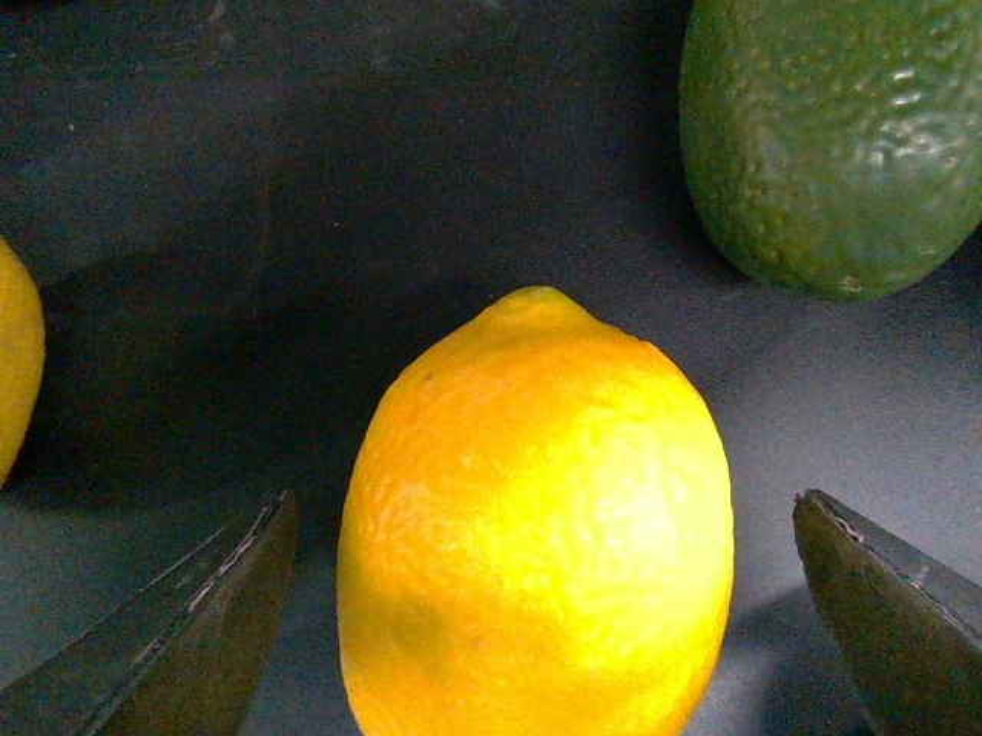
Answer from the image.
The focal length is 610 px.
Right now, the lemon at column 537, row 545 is 2.4 centimetres from the gripper tips.
